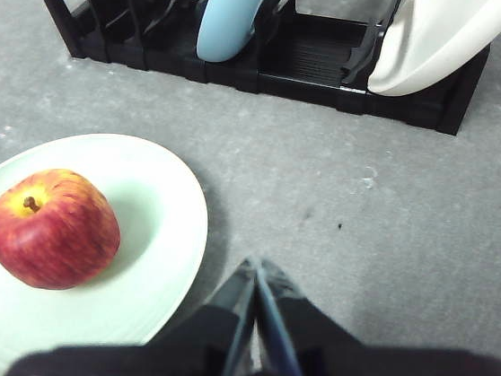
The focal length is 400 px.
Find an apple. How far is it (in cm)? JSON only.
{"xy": [50, 229], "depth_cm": 22.8}
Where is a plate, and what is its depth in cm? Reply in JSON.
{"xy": [155, 245], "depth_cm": 28.9}
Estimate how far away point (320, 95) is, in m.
0.36
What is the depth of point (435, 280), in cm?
26.0
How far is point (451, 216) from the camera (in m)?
0.29
